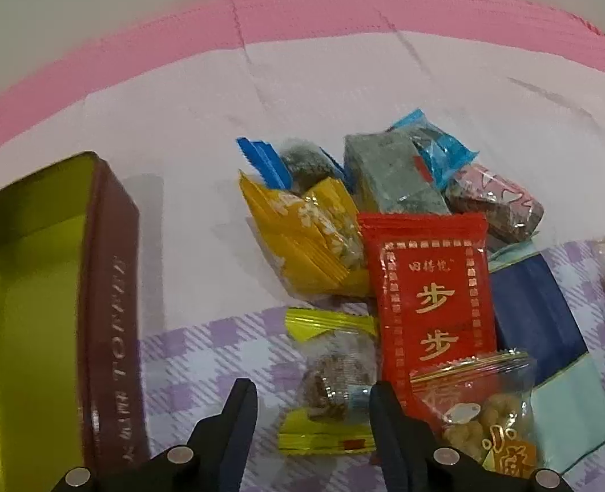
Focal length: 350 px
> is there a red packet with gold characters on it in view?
Yes, there's a red packet with gold Chinese characters on it.
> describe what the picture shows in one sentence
A black gripper is over a pile of wrapped sweets and snack packets on a pink, white and purple checked cloth, with a brown box lettered TOFFEE at the left.
> Compute the depth of the spot located at x=539, y=322 in camera coordinates. No need to be exact. Reply in plain English.
It's roughly 135 millimeters from the lens.
> Which is nearer to us in this shot, the red packet located at x=430, y=299 or the point at x=594, y=161? Reply in plain English.
Going with the red packet located at x=430, y=299.
> Which of these is closer to the viewer: the point at x=462, y=55 or the yellow-ended candy located at x=333, y=384? Reply in plain English.
The yellow-ended candy located at x=333, y=384 is closest.
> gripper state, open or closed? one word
Open
